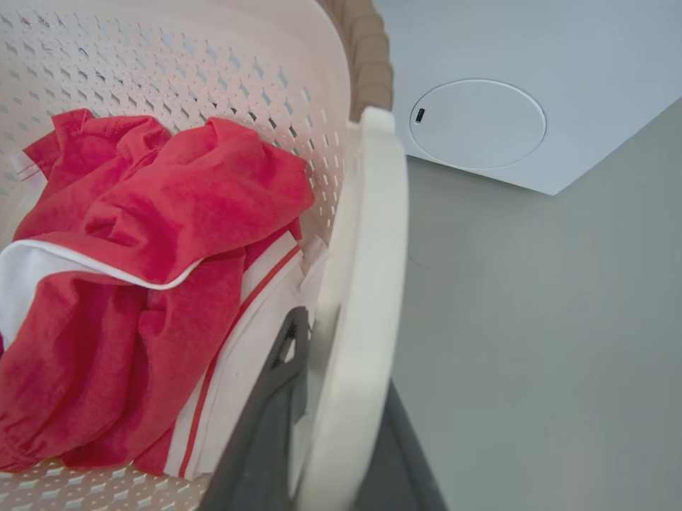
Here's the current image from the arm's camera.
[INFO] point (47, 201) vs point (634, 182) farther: Point (634, 182)
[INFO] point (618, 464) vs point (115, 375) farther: Point (618, 464)
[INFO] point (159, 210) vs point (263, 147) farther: Point (263, 147)
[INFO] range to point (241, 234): 15.0 cm
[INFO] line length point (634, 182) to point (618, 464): 16.6 cm
